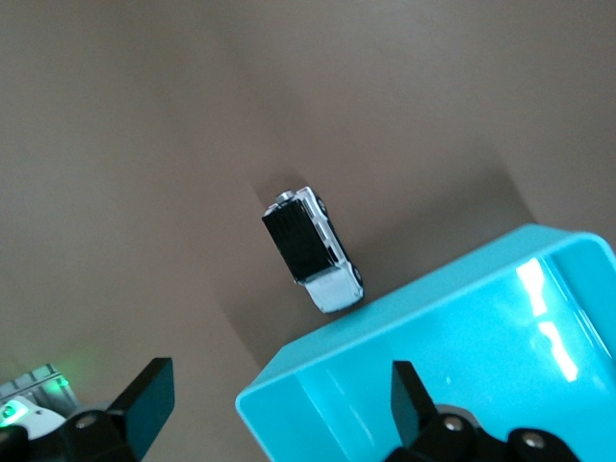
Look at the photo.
How far apart are point (149,45) and point (82,311) in real space, point to point? Round it.
Answer:
I get 27 centimeters.
Compute the depth of the jeep near (312,247) in camera coordinates. Round it.
Answer:
Depth: 30 centimeters.
what is distance of point (82,311) to the camera
Round it.
Answer:
About 39 centimeters.
